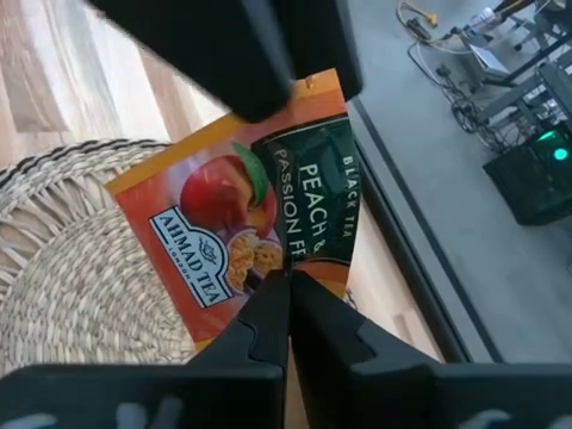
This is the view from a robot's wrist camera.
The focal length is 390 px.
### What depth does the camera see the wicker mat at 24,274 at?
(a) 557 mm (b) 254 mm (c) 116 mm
b

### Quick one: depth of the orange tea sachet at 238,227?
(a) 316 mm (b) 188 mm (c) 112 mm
c

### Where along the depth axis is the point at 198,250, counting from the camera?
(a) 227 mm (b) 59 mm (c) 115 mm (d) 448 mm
c

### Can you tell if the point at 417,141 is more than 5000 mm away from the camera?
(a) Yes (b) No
b

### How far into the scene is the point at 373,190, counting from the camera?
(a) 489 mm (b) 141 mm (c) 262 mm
a

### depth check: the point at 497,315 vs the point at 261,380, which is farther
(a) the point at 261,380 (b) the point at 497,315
b

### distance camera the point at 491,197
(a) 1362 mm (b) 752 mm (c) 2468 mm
c

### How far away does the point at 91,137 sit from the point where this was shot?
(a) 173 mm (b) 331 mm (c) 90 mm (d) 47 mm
b

